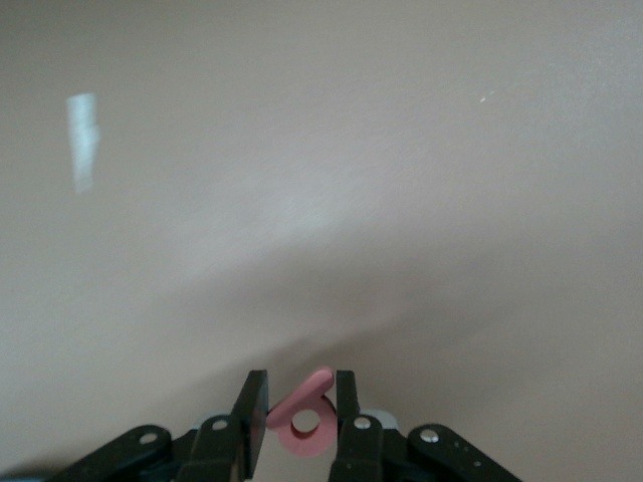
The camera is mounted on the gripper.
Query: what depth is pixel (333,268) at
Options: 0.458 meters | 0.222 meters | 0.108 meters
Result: 0.222 meters
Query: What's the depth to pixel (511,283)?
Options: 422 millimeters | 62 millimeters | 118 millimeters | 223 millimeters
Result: 223 millimeters
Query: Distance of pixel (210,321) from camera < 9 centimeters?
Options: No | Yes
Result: No
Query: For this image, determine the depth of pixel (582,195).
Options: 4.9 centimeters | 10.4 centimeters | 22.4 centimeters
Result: 22.4 centimeters
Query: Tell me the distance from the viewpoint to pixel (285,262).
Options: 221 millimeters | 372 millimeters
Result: 221 millimeters
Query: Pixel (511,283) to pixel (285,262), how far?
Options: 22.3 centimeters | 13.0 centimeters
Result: 13.0 centimeters
